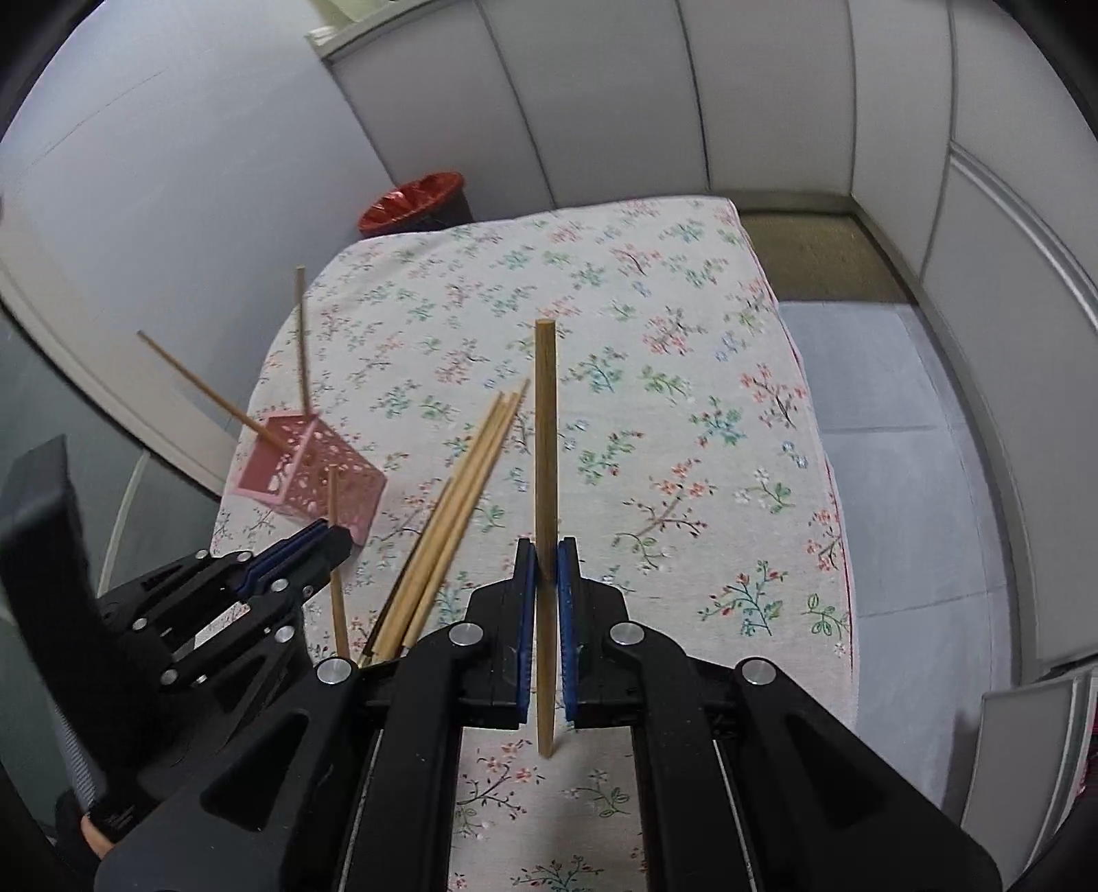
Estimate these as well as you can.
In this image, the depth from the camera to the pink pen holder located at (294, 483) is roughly 9.9in.
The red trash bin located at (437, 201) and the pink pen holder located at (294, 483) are 27.9in apart.
